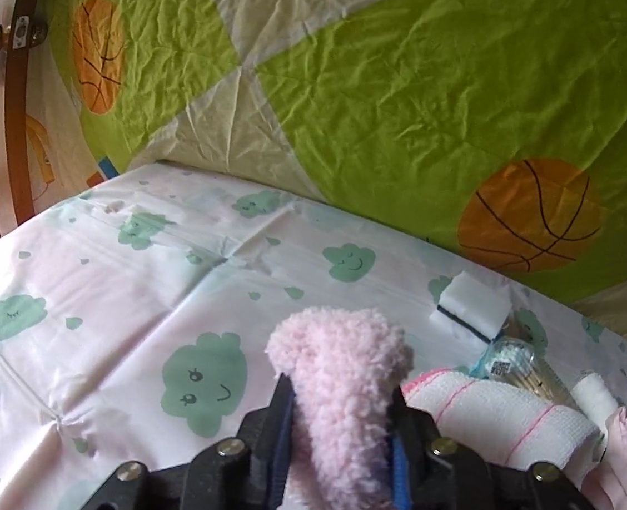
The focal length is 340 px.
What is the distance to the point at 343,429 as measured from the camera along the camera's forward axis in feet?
0.257

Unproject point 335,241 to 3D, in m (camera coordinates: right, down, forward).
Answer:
(0.021, -0.013, 0.322)

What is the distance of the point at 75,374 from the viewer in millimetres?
142

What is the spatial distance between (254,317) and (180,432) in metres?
0.091

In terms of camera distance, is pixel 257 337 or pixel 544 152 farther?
pixel 544 152

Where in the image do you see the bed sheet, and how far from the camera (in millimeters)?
(124, 306), 194 millimeters

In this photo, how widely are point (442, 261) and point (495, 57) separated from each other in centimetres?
20.9

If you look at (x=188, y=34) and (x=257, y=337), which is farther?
(x=188, y=34)

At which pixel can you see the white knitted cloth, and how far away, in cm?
(502, 417), 13.1 cm

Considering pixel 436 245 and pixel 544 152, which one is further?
pixel 436 245

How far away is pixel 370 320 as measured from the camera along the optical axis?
0.107 m

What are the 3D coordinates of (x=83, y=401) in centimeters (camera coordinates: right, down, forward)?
(-11.8, 6.8, 13.1)

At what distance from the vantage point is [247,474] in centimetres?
6.6

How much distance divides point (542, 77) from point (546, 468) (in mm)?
293

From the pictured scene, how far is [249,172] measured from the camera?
372mm

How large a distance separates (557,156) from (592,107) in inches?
2.47

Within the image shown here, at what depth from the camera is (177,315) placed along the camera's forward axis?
197 mm

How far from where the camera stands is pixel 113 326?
0.582 feet

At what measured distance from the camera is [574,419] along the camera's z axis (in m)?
0.115
